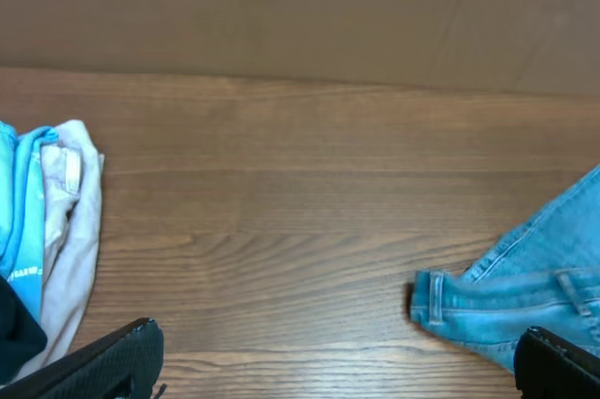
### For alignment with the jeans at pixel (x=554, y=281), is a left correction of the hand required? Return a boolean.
false

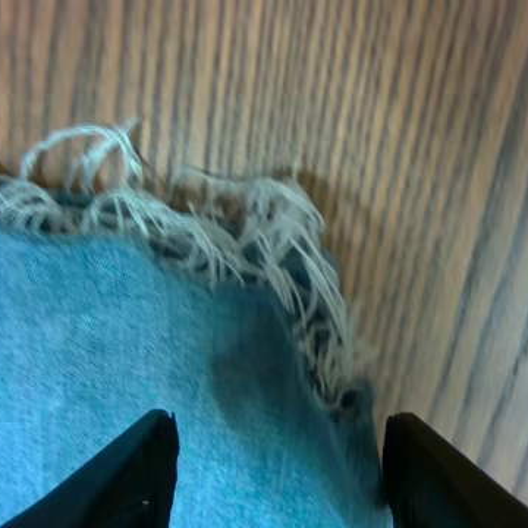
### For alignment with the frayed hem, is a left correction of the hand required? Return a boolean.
true

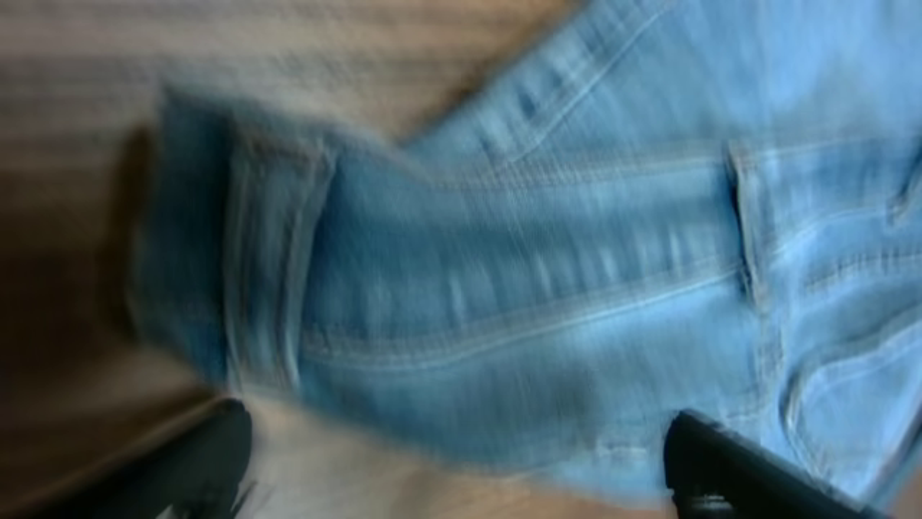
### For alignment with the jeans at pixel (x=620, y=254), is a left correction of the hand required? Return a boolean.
false

